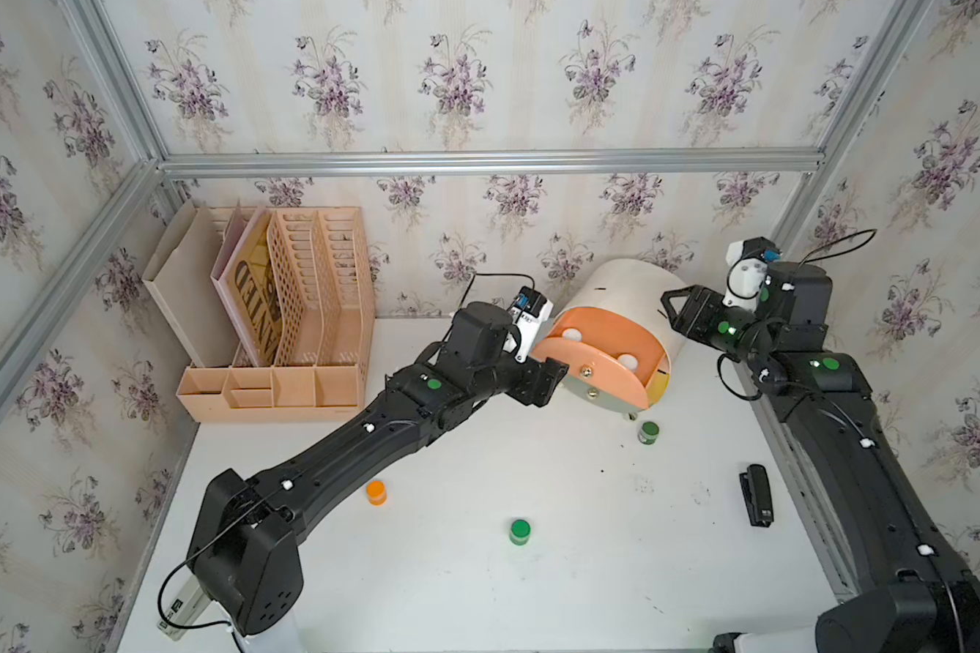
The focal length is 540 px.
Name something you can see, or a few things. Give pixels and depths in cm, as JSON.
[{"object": "yellow middle drawer", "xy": [660, 383], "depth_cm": 91.7}, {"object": "green paint can near cabinet", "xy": [647, 435], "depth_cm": 100.1}, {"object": "beige desk file organizer", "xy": [303, 305], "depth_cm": 121.7}, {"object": "green paint can", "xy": [521, 528], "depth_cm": 87.6}]
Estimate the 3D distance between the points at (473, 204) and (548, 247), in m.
0.191
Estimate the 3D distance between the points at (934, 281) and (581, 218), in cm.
57.5
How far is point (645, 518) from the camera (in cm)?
92.7
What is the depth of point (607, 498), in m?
0.966
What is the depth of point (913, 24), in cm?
79.2
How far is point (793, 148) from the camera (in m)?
0.979
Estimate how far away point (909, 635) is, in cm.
40.2
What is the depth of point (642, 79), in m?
0.899
